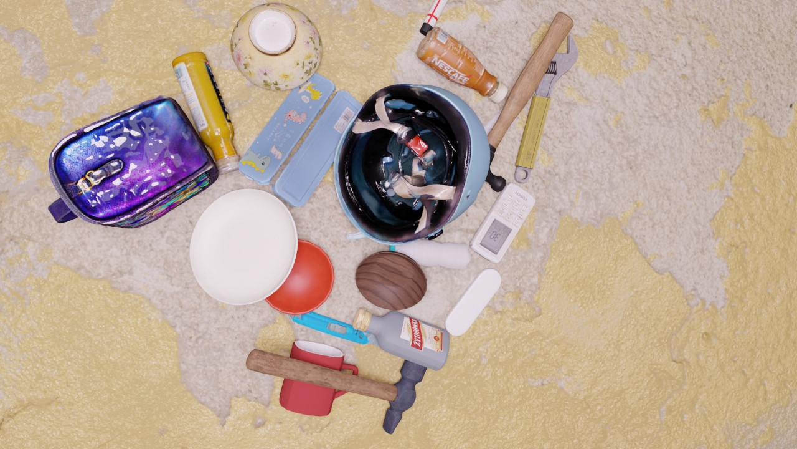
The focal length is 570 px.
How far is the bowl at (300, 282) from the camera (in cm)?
93.4
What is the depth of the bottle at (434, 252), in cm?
96.6
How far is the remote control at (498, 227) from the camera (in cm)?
99.5
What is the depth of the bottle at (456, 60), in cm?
95.8
